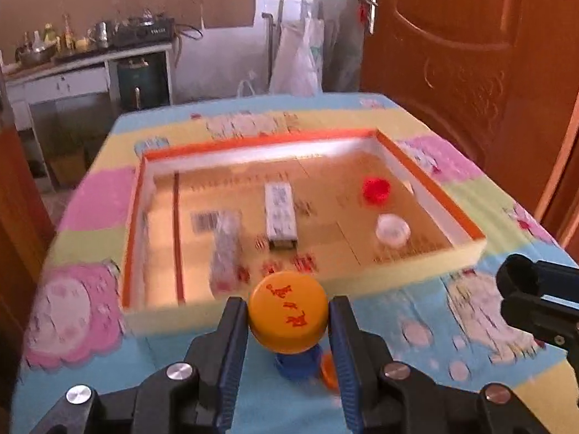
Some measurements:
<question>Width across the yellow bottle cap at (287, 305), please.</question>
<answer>About 0.027 metres</answer>
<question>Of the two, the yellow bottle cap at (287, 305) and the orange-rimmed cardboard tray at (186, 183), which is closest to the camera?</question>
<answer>The yellow bottle cap</answer>
